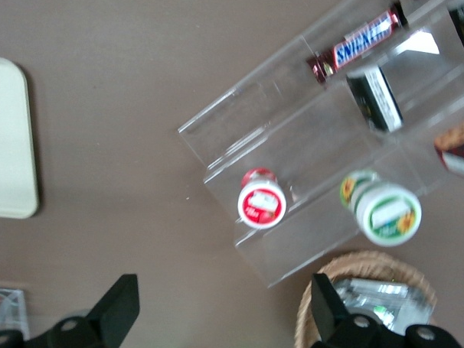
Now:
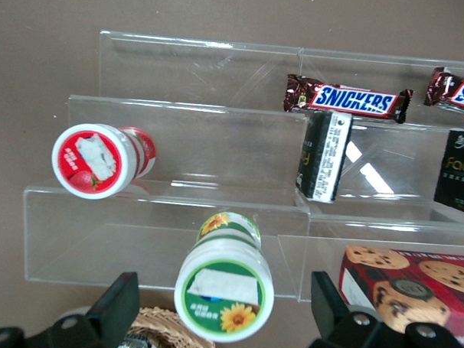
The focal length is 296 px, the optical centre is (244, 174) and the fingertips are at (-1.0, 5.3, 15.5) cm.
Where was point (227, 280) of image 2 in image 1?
[388, 209]
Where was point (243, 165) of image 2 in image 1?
[328, 140]
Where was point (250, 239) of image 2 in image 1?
[377, 181]
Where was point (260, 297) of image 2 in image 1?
[410, 204]
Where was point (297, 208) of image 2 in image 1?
[386, 144]
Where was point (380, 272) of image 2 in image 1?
out of view
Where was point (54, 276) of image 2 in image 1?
[280, 276]
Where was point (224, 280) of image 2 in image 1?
[386, 210]
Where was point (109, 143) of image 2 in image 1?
[264, 190]
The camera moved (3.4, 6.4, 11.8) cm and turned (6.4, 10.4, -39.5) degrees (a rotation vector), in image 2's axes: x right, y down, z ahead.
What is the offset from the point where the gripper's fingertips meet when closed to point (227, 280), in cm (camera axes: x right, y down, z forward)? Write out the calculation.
In image 1: (388, 209)
Lens distortion: small
Without the rotation = (388, 209) rotated by (-6.4, -10.4, 39.5) degrees = (271, 303)
Disparity in x = 271 − 227 = 44 px
Pixels from centre = 271 − 244 = 27 px
Depth = (focal length × move right − pixels from centre × move ahead) ÷ disparity = (296 × 3.4 − 27 × 11.8) ÷ 44 = (1006.4 − 318.6) ÷ 44 = 687.8 ÷ 44 = 15.6 cm
Right of the camera = (x − centre x) × depth ÷ focal length = (227 − 244) × 15.6 ÷ 296 = -0.9 cm
Down from the camera = (y − centre y) × depth ÷ focal length = (280 − 174) × 15.6 ÷ 296 = 5.6 cm
From the fingertips = (right, down, depth) − fingertips = (-0.9, 5.6, 15.6) − (-1.0, 5.3, 15.5) = (0.1, 0.3, 0.1) cm
If I closed now, would that point be between the fingertips? yes
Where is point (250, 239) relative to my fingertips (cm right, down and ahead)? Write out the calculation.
In image 1: (377, 181)
Lens distortion: small
Without the rotation = (377, 181) rotated by (-6.4, -10.4, 39.5) degrees = (279, 274)
Disparity in y = 274 − 239 = 35 px
Pixels from centre = 274 − 174 = 100 px
Depth = (focal length × move down − pixels from centre × move ahead) ÷ disparity = (296 × 6.4 − 100 × 11.8) ÷ 35 = (1894.4 − 1180) ÷ 35 = 714.4 ÷ 35 = 20.4 cm
Right of the camera = (x − centre x) × depth ÷ focal length = (250 − 244) × 20.4 ÷ 296 = 0.4 cm
Down from the camera = (y − centre y) × depth ÷ focal length = (239 − 174) × 20.4 ÷ 296 = 4.5 cm
From the fingertips = (right, down, depth) − fingertips = (0.4, 4.5, 20.4) − (-1.0, 5.3, 15.5) = (1.4, -0.8, 4.9) cm
If I closed now, would that point be between the fingertips? no
